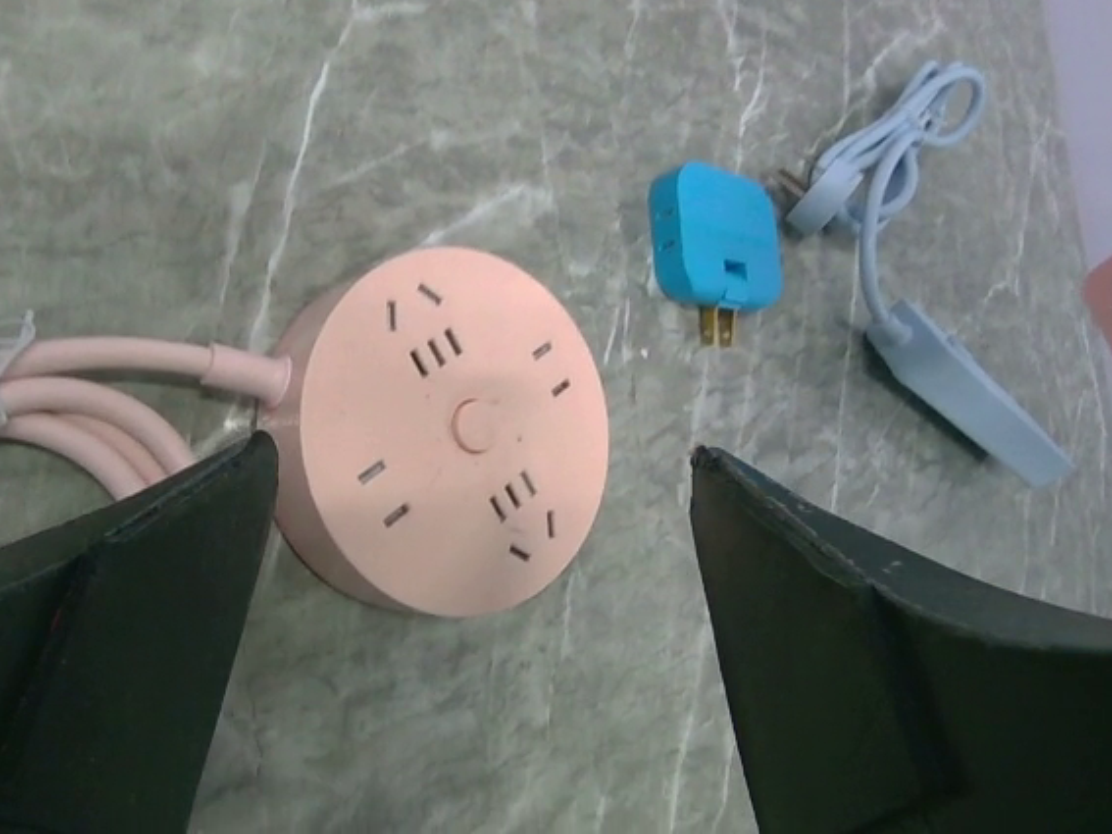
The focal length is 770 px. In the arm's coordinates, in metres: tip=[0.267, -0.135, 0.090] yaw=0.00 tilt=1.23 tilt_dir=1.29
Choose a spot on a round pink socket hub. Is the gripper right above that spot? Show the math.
Round pink socket hub: pixel (442, 426)
Where the gripper would land: (362, 479)
Offset right in the picture ≈ 0.022 m
Offset up in the picture ≈ 0.015 m
Picture right, in the arm's axes = (cos(yaw), sin(yaw)) = (cos(0.00), sin(0.00)) = (1.000, 0.000)
Picture up, in the arm's axes = (-sin(yaw), cos(yaw)) = (0.000, 1.000)
Move = offset right × picture right + offset up × picture up = 0.022 × (1.000, 0.000) + 0.015 × (0.000, 1.000) = (0.022, 0.015) m
New position = tip + move = (0.267, -0.135) + (0.022, 0.015) = (0.289, -0.120) m
Distance to move = √(0.022² + 0.015²) = 0.027 m
Lined up (within 0.02 m)? 0.027 ≥ 0.02, so no
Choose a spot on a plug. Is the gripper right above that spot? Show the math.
Plug: pixel (712, 216)
Where the gripper would land: (362, 479)
Offset right in the picture ≈ 0.152 m
Offset up in the picture ≈ 0.118 m
Picture right, in the arm's axes = (cos(yaw), sin(yaw)) = (cos(0.00), sin(0.00)) = (1.000, 0.000)
Picture up, in the arm's axes = (-sin(yaw), cos(yaw)) = (0.000, 1.000)
Move = offset right × picture right + offset up × picture up = 0.152 × (1.000, 0.000) + 0.118 × (0.000, 1.000) = (0.152, 0.118) m
New position = tip + move = (0.267, -0.135) + (0.152, 0.118) = (0.419, -0.017) m
Distance to move = √(0.152² + 0.118²) = 0.192 m
Lined up (within 0.02 m)? 0.192 ≥ 0.02, so no
